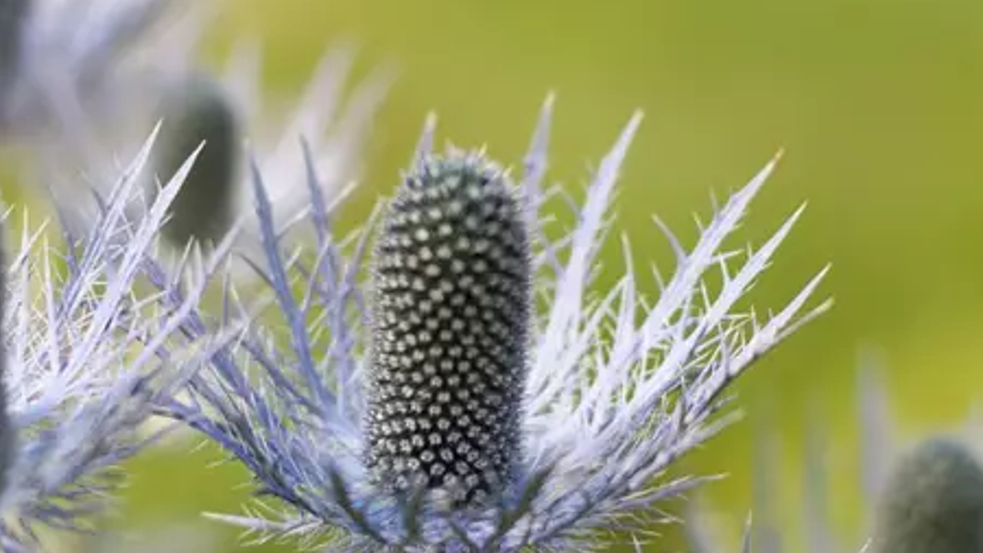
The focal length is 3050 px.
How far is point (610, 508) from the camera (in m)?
0.364
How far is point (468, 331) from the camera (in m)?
0.378
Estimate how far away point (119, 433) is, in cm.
33.5
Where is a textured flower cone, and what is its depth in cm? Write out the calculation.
Location: (451, 331)
Opposite edges: (437, 488), (464, 156)
Apparent size = sqrt((464 - 437)**2 + (488 - 156)**2) = 333 px
Physical size ~ 4.1 cm
Depth = focal length * physical size / apparent size = 3050 * 4.1 / 333 = 37.6 cm
